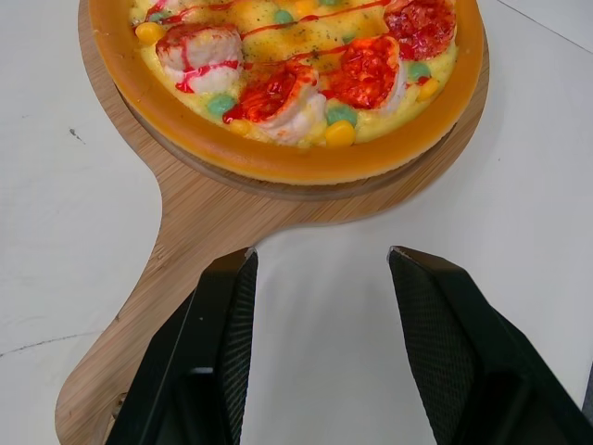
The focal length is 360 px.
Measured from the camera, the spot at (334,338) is fifteen centimetres away.
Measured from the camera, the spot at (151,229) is fifteen centimetres away.
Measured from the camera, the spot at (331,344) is fifteen centimetres away.
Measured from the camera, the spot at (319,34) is sixteen centimetres away.
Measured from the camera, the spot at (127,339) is thirteen centimetres away.
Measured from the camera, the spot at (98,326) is thirteen centimetres away.
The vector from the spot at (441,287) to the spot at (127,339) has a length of eleven centimetres.
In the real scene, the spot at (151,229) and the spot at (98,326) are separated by four centimetres, point to point.
